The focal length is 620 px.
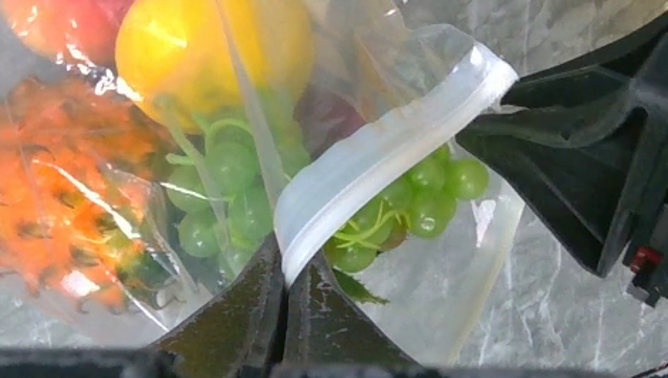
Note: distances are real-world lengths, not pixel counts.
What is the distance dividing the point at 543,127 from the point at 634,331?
0.722 feet

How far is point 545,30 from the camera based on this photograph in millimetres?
325

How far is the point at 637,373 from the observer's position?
36.5 centimetres

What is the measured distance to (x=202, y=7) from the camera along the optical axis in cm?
22.0

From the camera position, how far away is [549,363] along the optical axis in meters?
0.362

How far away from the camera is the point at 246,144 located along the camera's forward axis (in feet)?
0.709

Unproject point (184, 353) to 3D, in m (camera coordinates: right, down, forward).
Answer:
(-0.019, 0.021, 0.079)

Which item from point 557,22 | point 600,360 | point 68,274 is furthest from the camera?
point 600,360

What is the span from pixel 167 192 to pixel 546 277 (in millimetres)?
226

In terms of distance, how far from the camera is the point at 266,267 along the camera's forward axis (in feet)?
0.381

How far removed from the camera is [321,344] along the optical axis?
3.25 inches

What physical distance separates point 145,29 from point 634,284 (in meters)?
0.190

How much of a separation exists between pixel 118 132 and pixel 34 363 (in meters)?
0.211

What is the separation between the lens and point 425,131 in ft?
0.416

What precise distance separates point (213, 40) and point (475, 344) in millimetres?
235

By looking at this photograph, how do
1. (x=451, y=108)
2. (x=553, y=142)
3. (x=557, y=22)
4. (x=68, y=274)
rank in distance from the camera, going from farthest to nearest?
(x=557, y=22)
(x=68, y=274)
(x=553, y=142)
(x=451, y=108)

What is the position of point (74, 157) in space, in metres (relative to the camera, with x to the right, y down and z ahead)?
(-0.099, -0.012, 0.231)

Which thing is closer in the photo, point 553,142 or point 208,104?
point 553,142

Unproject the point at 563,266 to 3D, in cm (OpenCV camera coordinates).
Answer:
(13.0, 4.4, 35.1)

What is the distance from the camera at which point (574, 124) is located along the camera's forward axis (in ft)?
0.609

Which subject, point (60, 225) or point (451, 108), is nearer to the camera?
point (451, 108)

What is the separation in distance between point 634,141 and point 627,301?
0.221 m

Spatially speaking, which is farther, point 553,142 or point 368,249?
point 368,249
